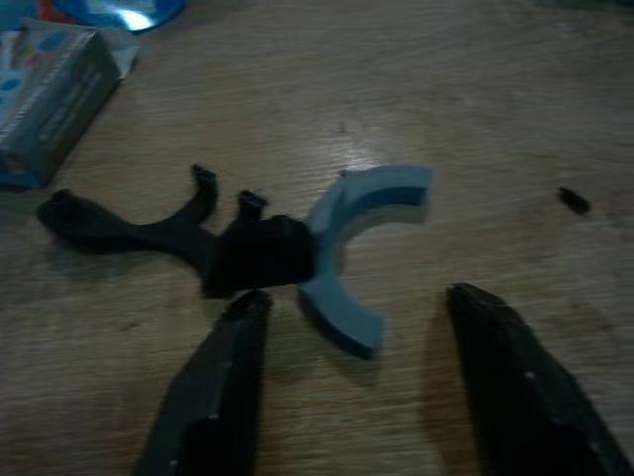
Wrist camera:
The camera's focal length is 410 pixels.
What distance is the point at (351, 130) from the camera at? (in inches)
5.9 inches

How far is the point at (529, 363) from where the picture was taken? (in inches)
2.9 inches

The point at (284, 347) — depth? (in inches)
4.3 inches

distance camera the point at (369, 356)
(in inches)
4.1 inches

